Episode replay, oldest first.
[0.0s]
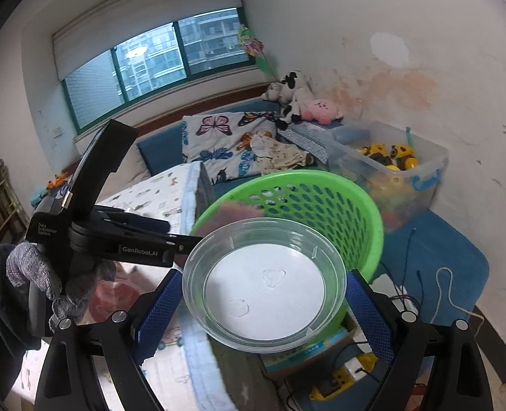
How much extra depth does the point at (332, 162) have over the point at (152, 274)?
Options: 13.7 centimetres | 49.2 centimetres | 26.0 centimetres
49.2 centimetres
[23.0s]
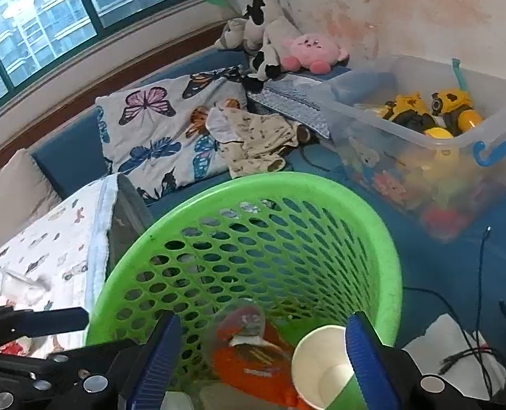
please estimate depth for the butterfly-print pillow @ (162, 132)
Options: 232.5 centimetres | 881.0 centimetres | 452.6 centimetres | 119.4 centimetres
119.4 centimetres
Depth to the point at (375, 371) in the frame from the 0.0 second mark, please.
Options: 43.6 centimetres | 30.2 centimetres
30.2 centimetres
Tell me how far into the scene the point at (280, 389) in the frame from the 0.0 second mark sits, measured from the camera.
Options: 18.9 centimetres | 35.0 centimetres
35.0 centimetres
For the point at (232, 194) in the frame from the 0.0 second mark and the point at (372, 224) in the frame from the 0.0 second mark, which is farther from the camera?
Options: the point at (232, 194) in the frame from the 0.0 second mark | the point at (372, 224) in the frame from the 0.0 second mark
the point at (232, 194) in the frame from the 0.0 second mark
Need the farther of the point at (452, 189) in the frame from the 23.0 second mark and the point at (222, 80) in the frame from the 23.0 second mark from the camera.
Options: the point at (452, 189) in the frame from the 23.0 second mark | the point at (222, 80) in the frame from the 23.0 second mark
the point at (222, 80) in the frame from the 23.0 second mark
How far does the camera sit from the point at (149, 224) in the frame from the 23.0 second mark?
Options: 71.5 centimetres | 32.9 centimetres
71.5 centimetres
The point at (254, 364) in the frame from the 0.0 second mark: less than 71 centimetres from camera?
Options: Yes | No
Yes
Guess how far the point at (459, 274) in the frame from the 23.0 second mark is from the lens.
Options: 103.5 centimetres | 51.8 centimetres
51.8 centimetres
